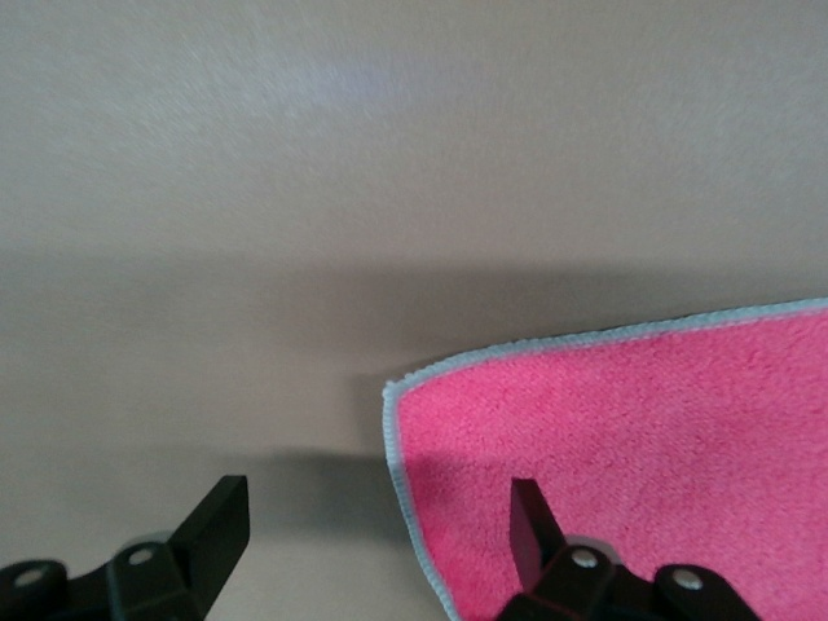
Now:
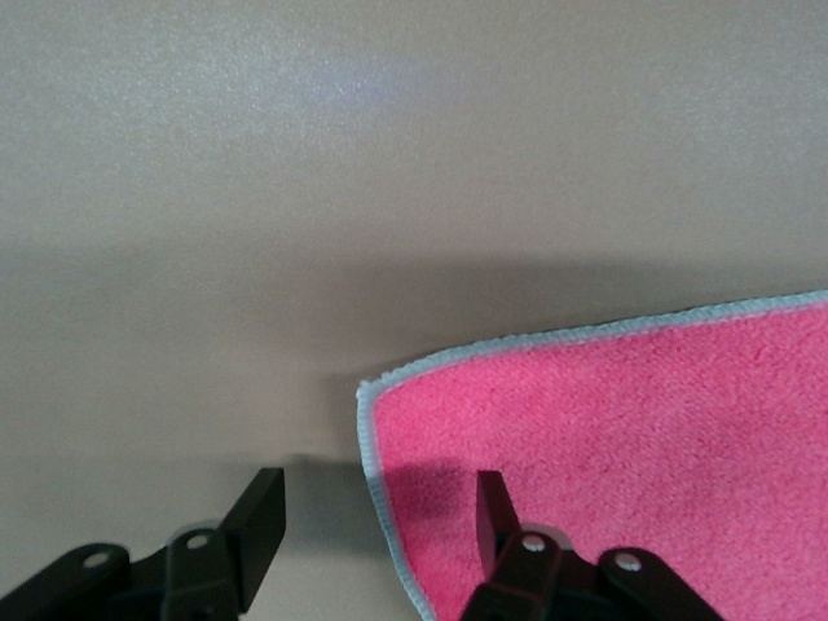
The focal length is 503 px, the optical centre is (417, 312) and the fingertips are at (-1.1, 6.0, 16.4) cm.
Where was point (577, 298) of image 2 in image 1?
[584, 305]
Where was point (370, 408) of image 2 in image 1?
[394, 406]
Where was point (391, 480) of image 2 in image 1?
[412, 473]
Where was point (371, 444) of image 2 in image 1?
[395, 439]
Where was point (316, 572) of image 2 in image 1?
[340, 558]
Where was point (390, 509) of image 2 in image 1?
[410, 499]
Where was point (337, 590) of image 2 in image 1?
[360, 575]
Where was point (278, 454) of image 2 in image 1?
[307, 448]
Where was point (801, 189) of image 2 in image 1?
[790, 206]
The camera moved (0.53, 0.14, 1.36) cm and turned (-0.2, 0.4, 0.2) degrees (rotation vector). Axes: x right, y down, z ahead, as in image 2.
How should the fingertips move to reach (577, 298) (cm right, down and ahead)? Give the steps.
In image 1: (584, 305)
Lens distortion: small
Without the rotation = (584, 305) rotated by (0.2, -0.4, -0.2) degrees = (580, 303)
Shift in y = 303 − 298 = 5 px, too small to triangulate
Depth ≈ 15.3 cm
Right of the camera = (x − centre x) × depth ÷ focal length = (577 − 417) × 15.3 ÷ 503 = 4.9 cm
Down from the camera = (y − centre y) × depth ÷ focal length = (298 − 312) × 15.3 ÷ 503 = -0.4 cm
Offset = (right, down, depth) − fingertips = (4.9, -0.4, 15.3) − (-1.1, 6.0, 16.4) = (6.0, -6.4, -1.1) cm
If I closed now, would that point be between the fingertips? no
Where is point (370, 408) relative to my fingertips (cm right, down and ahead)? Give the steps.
In image 1: (394, 406)
Lens distortion: small
Without the rotation = (394, 406) rotated by (0.2, -0.4, -0.2) degrees = (391, 404)
Shift in x = 391 − 370 = 21 px
Pixels from centre = 391 − 417 = -26 px
Depth = (focal length × move right − pixels from centre × move ahead) ÷ shift = (503 × 0.53 − (-26) × 1.36) ÷ 21 = (266.59 − (-35.36)) ÷ 21 = 301.95 ÷ 21 = 14.4 cm
Right of the camera = (x − centre x) × depth ÷ focal length = (370 − 417) × 14.4 ÷ 503 = -1.3 cm
Down from the camera = (y − centre y) × depth ÷ focal length = (408 − 312) × 14.4 ÷ 503 = 2.7 cm
Offset = (right, down, depth) − fingertips = (-1.3, 2.7, 14.4) − (-1.1, 6.0, 16.4) = (-0.2, -3.3, -2.0) cm
If I closed now, would that point be between the fingertips? no
